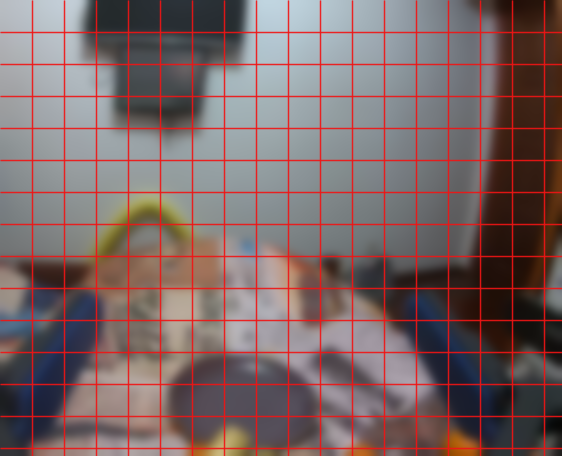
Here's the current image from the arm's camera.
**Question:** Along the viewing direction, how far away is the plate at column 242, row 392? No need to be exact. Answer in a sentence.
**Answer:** The scene depth at the plate at column 242, row 392 is 0.5 meters.

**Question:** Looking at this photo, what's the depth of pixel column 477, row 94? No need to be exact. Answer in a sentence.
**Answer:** The range from the camera to pixel column 477, row 94 is 2.1 meters.

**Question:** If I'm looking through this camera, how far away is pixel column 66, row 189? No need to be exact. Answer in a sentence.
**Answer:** The camera sees pixel column 66, row 189 at a depth of 1.5 meters.

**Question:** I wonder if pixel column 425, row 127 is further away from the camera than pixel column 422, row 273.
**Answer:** No

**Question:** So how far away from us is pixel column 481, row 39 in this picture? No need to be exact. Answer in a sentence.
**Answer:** Along the camera's viewing axis, pixel column 481, row 39 is 2.0 meters out.

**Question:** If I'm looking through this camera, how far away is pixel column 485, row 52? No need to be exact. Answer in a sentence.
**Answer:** Pixel column 485, row 52 lies at roughly 2.0 meters from the camera.

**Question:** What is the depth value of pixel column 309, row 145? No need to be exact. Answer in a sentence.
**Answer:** Pixel column 309, row 145 lies at roughly 1.8 meters from the camera.

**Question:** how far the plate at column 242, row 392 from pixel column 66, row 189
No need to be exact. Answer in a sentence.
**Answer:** As the crow flies, the plate at column 242, row 392 to pixel column 66, row 189 is 1.4 meters.

